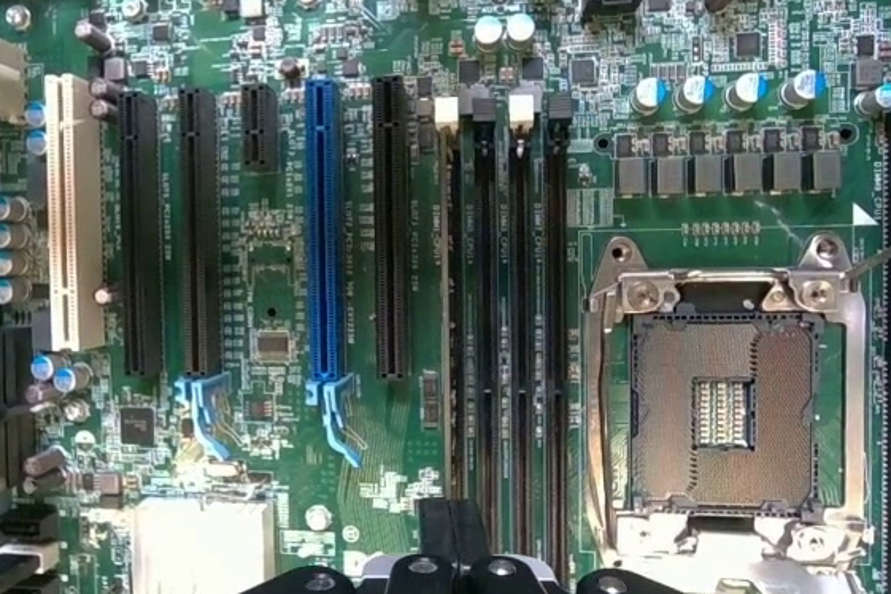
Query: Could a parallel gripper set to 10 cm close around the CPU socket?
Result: Yep.
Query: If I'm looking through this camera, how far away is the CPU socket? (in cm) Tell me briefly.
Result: The CPU socket sits about 18.2 cm away.
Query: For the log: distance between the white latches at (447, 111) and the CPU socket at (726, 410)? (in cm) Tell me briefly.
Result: 11.9 cm
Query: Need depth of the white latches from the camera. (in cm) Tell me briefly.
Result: Roughly 17.3 cm from the viewpoint.
